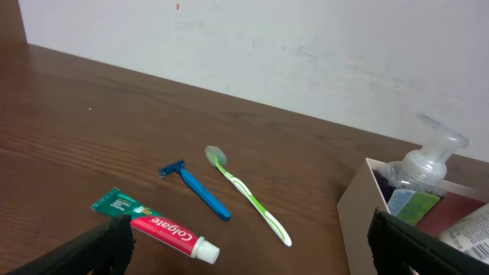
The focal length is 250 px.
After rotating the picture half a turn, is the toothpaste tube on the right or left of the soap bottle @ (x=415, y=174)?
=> right
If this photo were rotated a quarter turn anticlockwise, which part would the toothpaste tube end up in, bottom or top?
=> bottom
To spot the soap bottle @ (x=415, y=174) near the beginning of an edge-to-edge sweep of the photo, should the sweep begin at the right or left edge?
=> right
